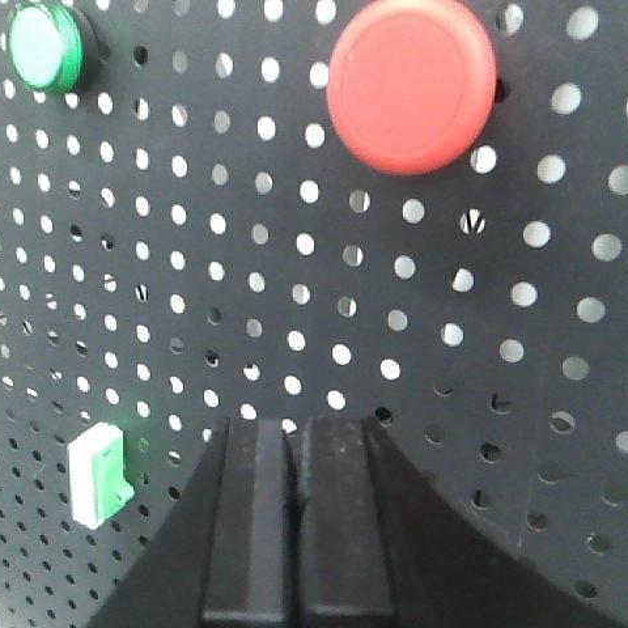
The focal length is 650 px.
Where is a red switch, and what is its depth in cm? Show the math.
Pixel: (411, 66)
Edge pixels: (329, 87), (495, 87)
Size in the image = 495 - 329 = 166 px
Actual size ~ 4.0 cm
Depth = focal length * actual size / size in the image = 650 * 4.0 / 166 = 15.7 cm
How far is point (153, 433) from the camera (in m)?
0.260
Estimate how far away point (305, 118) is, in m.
0.195
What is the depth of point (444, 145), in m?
0.156
